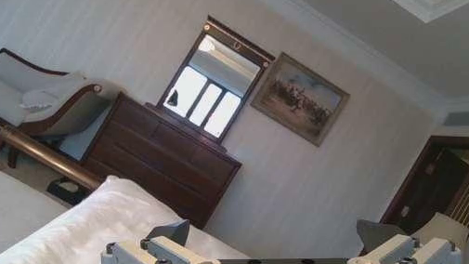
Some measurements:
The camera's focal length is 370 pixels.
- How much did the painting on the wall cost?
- Can't tell from the photo
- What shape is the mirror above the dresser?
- Rectangular
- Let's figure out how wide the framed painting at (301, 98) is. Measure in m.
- 0.82 m
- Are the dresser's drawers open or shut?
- They look shut
